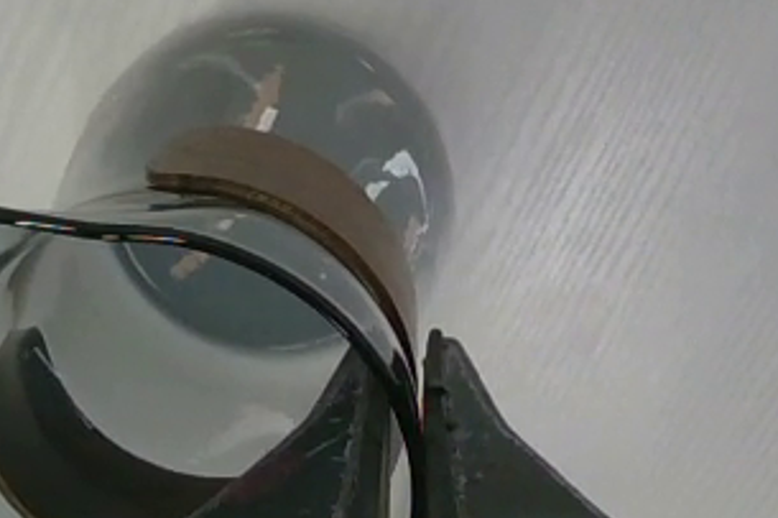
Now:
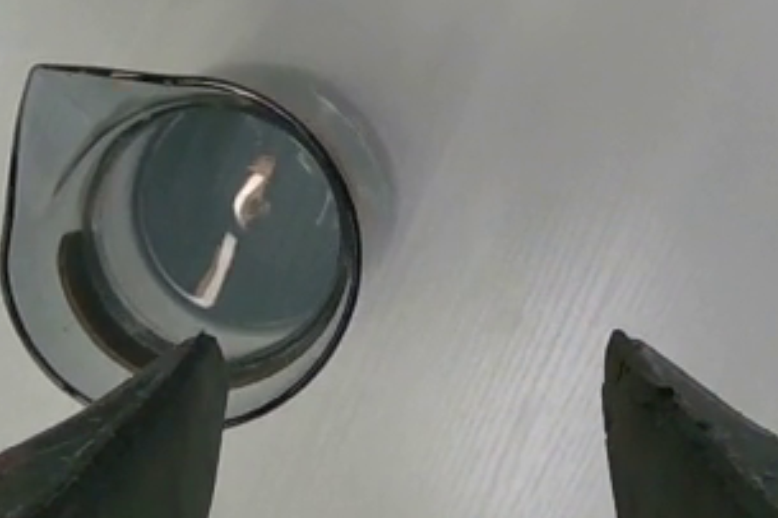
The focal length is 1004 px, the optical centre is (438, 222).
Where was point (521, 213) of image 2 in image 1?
[604, 219]
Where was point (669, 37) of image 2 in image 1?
out of view
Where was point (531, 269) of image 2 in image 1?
[613, 289]
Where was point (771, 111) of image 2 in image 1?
out of view
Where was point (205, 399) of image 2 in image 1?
on the gripper
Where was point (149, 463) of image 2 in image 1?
on the gripper
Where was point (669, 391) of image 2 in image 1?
on the gripper
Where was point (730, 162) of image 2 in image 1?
out of view
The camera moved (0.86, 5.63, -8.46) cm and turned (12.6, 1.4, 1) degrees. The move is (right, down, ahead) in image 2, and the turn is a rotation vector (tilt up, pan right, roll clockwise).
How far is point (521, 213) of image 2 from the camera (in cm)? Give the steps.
Match in image 1: (604, 219)
Lens distortion: small
Corrected for the turn = (604, 219) rotated by (-12.6, -1.4, -1) degrees = (584, 440)
Parallax in y = 440 - 213 = 227 px
Pixels from centre = 440 - 222 = 218 px
Depth = (focal length × move down - pixels from centre × move ahead) / parallax = (1004 × 5.63 - 218 × (-8.46)) / 227 = (5652.52 - (-1844.28)) / 227 = 7496.8 / 227 = 33.0 cm
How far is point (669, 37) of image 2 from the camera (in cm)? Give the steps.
Match in image 1: out of view, so can't triangulate
Depth ≈ 32.7 cm
